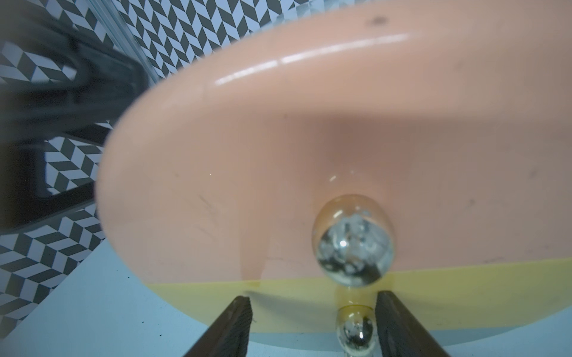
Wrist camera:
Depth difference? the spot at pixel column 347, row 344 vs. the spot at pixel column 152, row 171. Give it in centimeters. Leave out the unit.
3.5
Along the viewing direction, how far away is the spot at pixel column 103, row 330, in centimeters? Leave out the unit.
27.2
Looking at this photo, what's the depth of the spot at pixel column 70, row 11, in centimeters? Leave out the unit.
39.6
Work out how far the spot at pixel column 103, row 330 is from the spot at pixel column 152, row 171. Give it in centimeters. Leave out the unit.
36.4
